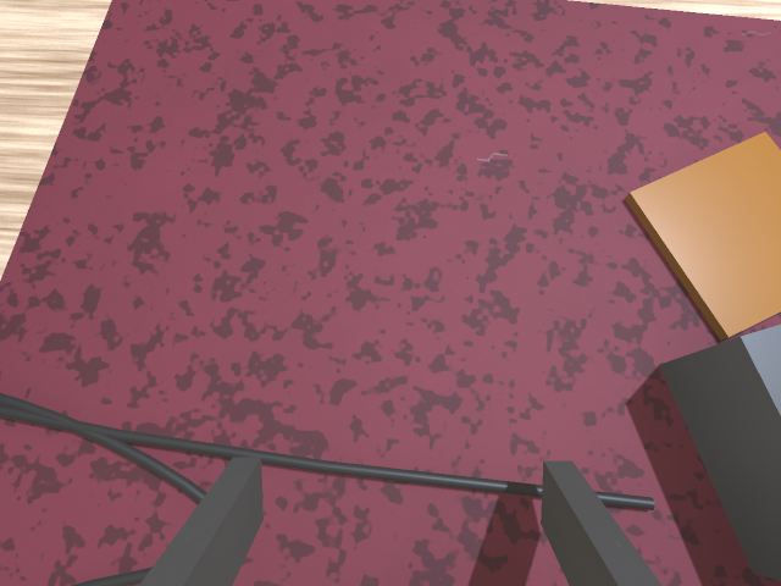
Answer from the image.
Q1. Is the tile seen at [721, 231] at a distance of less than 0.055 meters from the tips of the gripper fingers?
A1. Nope

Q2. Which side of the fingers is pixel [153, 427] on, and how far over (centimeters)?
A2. Best guess: 7 centimeters left.

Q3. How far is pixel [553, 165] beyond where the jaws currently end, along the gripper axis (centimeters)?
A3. Approximately 6 centimeters.

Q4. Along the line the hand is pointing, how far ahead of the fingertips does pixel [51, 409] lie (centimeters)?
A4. 2 centimeters.

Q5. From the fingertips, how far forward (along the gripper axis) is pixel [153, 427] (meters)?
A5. Around 0.02 meters forward.

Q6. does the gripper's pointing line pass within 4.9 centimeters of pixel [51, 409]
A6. Nope

